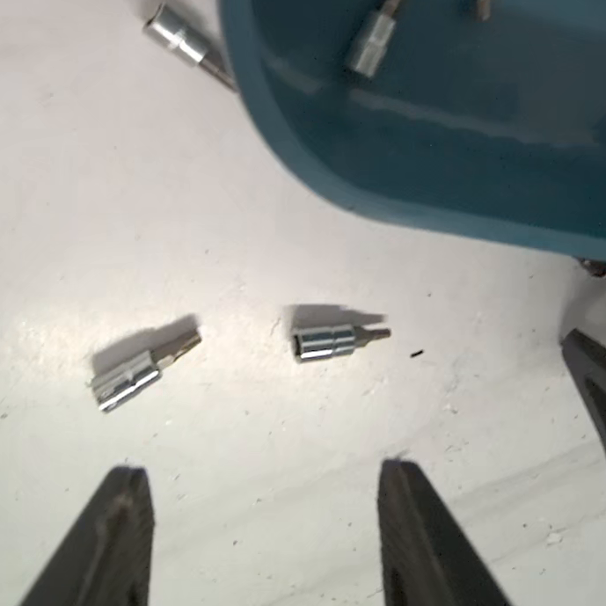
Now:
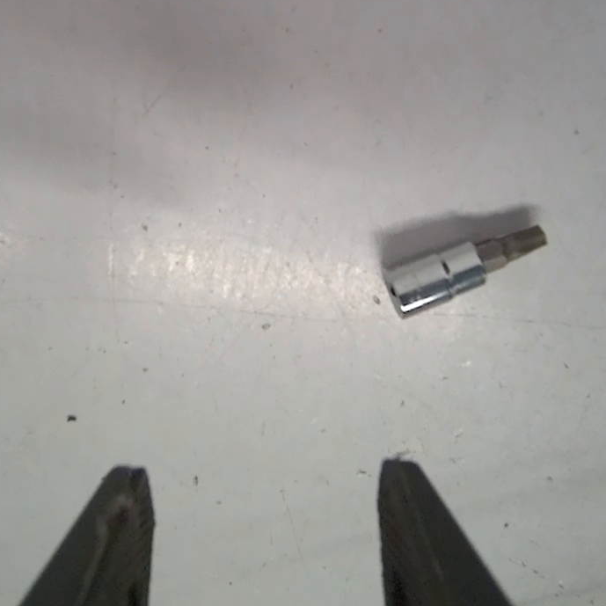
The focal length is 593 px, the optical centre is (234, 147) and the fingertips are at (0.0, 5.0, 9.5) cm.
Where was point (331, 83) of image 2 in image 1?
[19, 240]
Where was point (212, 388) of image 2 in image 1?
out of view
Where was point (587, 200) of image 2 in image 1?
[228, 295]
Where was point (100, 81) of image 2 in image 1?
out of view
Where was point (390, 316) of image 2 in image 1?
[102, 396]
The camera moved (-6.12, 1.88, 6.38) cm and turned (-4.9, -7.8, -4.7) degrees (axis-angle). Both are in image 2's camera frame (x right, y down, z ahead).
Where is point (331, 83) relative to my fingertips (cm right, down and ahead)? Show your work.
In image 1: (19, 240)
Lens distortion: small
Corrected for the turn = (19, 240) rotated by (4.9, 7.8, 4.7) degrees = (103, 172)
Parallax in x = 103 - 331 = -228 px
Pixels from centre = 103 - 234 = -131 px
Depth = (focal length * move right - pixels from centre * move ahead) / parallax = (593 * (-6.12) - (-131) * 6.38) / (-228) = (-3629.16 - (-835.78)) / (-228) = -2793.38 / (-228) = 12.3 cm
Right of the camera = (x - centre x) * depth / focal length = (331 - 234) * 12.3 / 593 = 2.0 cm
Down from the camera = (y - centre y) * depth / focal length = (83 - 147) * 12.3 / 593 = -1.3 cm
Offset = (right, down, depth) - fingertips = (2.0, -1.3, 12.3) - (0.0, 5.0, 9.5) = (2.0, -6.3, 2.8) cm
Between the fingers? no
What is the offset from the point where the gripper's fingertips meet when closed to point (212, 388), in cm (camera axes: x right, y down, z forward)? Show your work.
In image 1: out of view, so can't triangulate
Estimated depth: about 15.0 cm
Right of the camera: about -0.6 cm
Down from the camera: about 5.7 cm
Offset = (right, down, depth) - fingertips = (-0.6, 5.7, 15.0) - (0.0, 5.0, 9.5) = (-0.6, 0.7, 5.5) cm
Between the fingers? no
